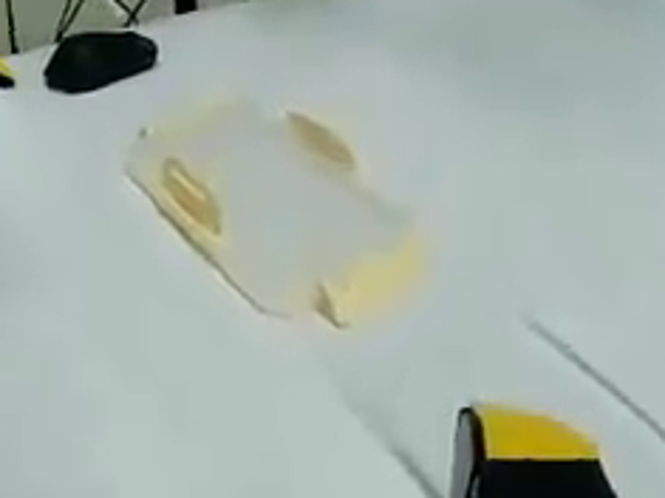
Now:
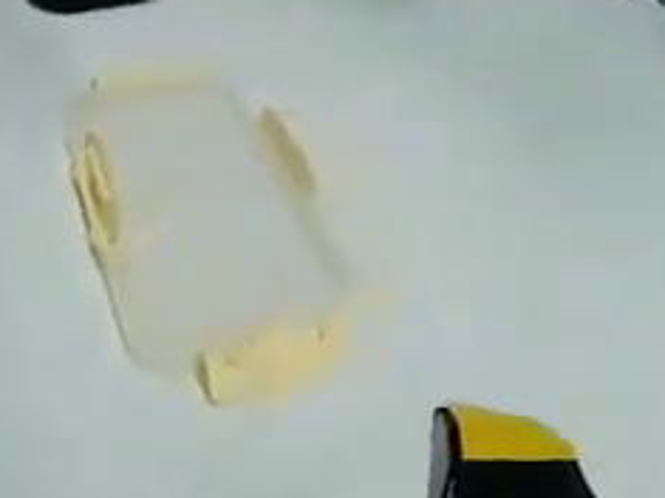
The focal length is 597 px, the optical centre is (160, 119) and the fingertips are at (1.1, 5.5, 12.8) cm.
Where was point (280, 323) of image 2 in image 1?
[361, 262]
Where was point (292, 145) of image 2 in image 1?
[325, 135]
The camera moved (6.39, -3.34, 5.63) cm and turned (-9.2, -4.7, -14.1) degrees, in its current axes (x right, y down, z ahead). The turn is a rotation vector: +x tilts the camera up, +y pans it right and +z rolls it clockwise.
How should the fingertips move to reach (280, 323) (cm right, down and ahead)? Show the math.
In image 1: (361, 262)
Lens distortion: large, but it has little effect on this depth
Corrected for the turn = (361, 262) rotated by (9.2, 4.7, 14.1) degrees = (380, 217)
Parallax in y = 217 − 323 = -106 px
Pixels from centre = 217 − 119 = 98 px
Depth = (focal length × move down − pixels from centre × move ahead) ÷ parallax = (597 × (-3.34) − 98 × 5.63) ÷ (-106) = (-1993.98 − 551.74) ÷ (-106) = -2545.72 ÷ (-106) = 24.0 cm
Right of the camera ≈ 5.1 cm
Down from the camera ≈ 8.7 cm
From the fingertips = (right, down, depth) − fingertips = (5.1, 8.7, 24.0) − (1.1, 5.5, 12.8) = (4.0, 3.2, 11.2) cm
Between the fingers? no
